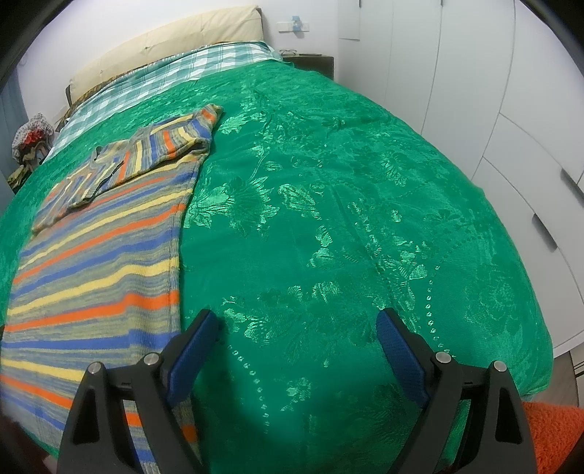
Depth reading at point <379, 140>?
0.207 m
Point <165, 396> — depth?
0.053 m
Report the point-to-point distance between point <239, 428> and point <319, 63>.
1.739 m
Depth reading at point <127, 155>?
0.270 m
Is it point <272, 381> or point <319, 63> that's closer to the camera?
point <272, 381>
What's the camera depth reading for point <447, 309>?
0.103 m
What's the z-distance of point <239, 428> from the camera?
0.083 m
